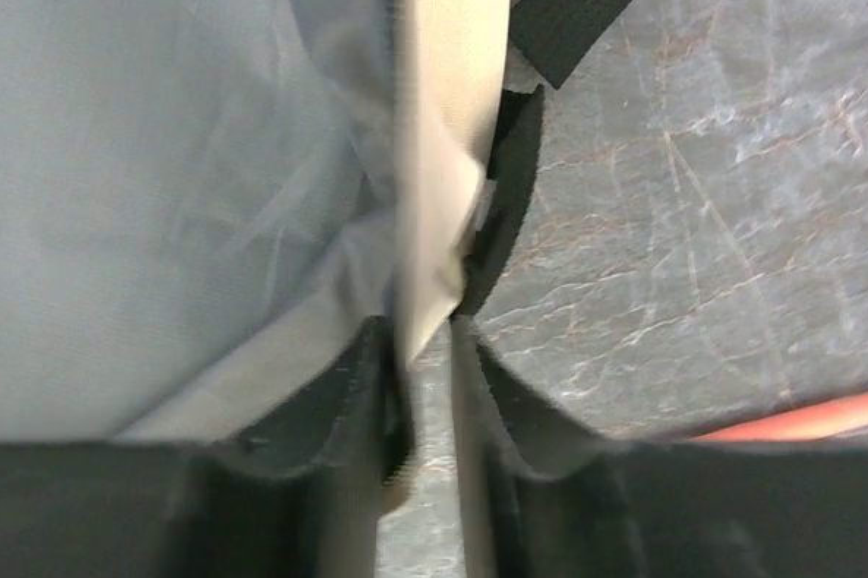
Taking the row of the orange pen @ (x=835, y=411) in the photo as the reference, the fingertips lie above it.
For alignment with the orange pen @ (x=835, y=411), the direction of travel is right.
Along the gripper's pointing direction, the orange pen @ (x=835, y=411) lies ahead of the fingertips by 18 mm.
